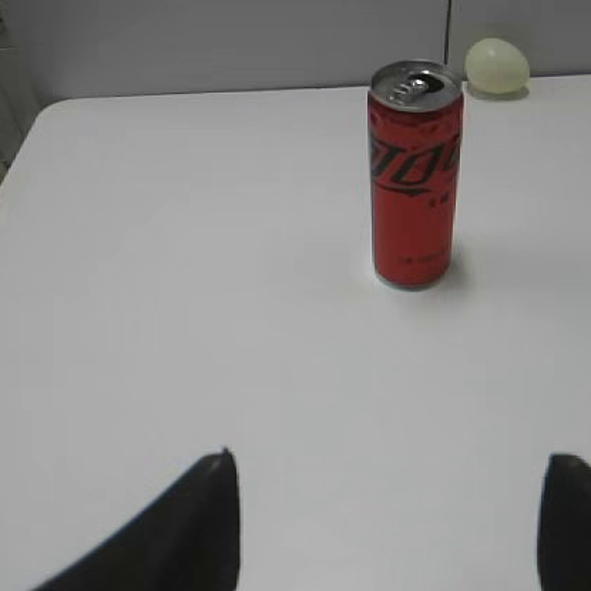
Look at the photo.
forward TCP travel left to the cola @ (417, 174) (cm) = 30.2
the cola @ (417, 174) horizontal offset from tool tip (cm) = 2.0 to the right
